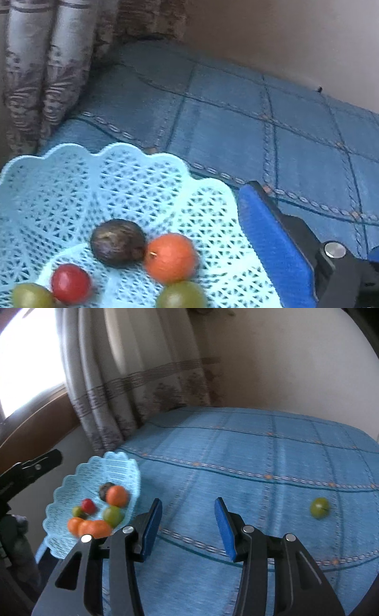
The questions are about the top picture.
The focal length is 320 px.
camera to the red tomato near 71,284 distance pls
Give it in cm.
The red tomato near 71,284 sits about 18.4 centimeters away.
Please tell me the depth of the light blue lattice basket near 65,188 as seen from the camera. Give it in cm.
Looks like 23.1 centimeters.
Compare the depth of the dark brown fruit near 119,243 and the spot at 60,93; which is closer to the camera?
The dark brown fruit near 119,243, by the look of it.
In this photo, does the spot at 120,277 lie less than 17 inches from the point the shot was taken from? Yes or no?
yes
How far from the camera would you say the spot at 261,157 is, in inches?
Maybe 14.7 inches.
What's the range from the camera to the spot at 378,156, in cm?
About 46.1 centimeters from the camera.
